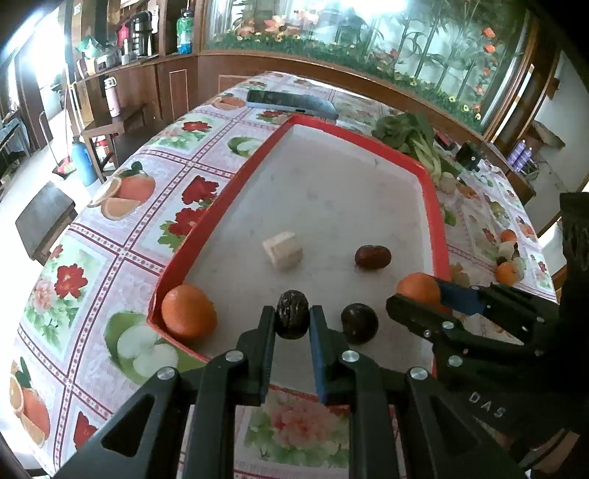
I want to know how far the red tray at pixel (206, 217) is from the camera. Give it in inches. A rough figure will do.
I'd estimate 6in.
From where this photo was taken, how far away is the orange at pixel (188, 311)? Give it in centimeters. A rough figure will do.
Roughly 11cm.
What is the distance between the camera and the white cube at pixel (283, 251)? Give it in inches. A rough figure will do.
Close to 6in.
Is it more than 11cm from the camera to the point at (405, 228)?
yes
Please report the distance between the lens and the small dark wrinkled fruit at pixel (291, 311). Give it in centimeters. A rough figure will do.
Roughly 11cm from the viewpoint.
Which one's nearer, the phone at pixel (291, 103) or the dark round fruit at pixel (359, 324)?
Pretty sure it's the dark round fruit.
